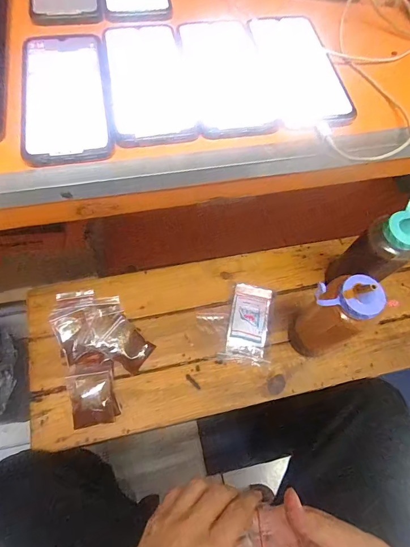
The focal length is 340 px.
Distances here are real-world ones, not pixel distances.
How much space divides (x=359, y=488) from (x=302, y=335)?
25.0cm

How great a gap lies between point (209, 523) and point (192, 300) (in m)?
0.407

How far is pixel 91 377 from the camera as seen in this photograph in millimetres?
579

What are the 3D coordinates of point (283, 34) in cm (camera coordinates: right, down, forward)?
(9.1, -27.4, 38.9)

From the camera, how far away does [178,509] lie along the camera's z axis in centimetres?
31.3

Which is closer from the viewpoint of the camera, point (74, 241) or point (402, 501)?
point (402, 501)

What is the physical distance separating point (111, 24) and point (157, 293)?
1.409 feet

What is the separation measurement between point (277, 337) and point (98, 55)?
50.9 cm

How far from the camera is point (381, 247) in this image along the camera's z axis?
0.523 meters

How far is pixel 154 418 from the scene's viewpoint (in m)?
0.586

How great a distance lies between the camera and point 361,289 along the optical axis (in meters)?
0.451

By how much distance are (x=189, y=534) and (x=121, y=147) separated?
346 millimetres

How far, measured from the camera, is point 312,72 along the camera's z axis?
1.221ft

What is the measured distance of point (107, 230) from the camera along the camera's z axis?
813mm

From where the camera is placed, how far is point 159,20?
0.391 m

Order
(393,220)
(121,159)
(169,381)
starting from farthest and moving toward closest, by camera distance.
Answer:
(169,381), (393,220), (121,159)

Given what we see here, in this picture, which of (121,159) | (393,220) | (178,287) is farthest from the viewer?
(178,287)

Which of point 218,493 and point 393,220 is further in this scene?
point 393,220

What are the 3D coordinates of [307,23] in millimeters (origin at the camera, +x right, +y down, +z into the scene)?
(118, -288, 391)

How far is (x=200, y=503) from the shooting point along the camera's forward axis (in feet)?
1.024

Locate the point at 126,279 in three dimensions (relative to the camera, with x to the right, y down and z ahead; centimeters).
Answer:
(-15.5, 1.2, 66.4)

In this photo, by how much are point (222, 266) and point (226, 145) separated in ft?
1.205

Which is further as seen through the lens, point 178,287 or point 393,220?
point 178,287
